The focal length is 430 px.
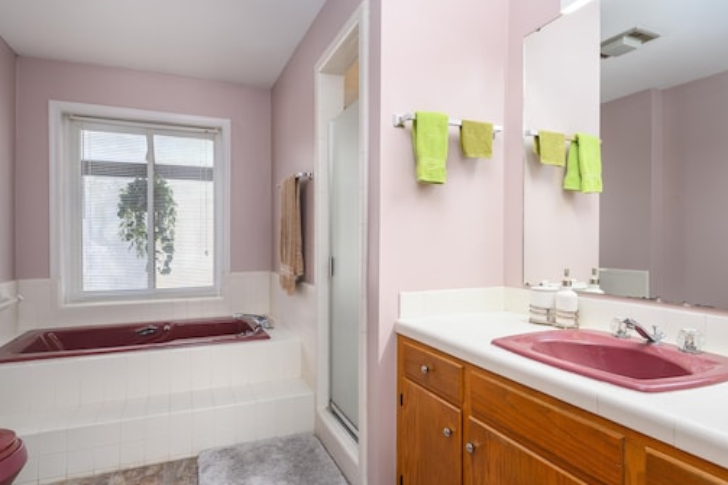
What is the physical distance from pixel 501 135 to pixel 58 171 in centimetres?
329

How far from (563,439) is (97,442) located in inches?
92.9

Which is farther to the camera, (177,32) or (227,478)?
(177,32)

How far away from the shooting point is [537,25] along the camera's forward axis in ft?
6.08

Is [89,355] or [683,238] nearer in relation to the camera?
[683,238]

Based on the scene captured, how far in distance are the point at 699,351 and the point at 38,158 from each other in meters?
4.11

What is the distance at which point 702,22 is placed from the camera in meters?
1.36

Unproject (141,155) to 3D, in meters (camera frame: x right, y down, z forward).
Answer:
(-1.89, -0.73, 3.68)

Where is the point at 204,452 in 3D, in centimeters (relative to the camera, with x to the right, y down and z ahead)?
(-91, 120, 245)

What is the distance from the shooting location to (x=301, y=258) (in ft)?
9.64

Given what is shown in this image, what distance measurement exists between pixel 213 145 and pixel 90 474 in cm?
265

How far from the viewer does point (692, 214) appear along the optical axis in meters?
1.33

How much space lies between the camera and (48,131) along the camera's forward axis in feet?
10.8

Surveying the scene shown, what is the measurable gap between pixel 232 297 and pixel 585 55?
3.21 meters

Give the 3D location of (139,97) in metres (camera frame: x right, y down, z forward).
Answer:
(-1.82, -1.18, 3.54)

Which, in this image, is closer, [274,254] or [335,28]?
[335,28]

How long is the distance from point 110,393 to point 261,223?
1.83m

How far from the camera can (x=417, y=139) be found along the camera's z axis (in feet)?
5.72

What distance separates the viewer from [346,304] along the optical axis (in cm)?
233

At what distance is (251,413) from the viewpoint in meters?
2.59

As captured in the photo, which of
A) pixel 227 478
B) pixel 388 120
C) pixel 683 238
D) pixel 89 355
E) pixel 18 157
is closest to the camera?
pixel 683 238

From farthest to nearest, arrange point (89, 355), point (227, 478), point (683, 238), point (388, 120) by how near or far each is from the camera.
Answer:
point (89, 355), point (227, 478), point (388, 120), point (683, 238)

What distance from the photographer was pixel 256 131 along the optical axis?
3.92m
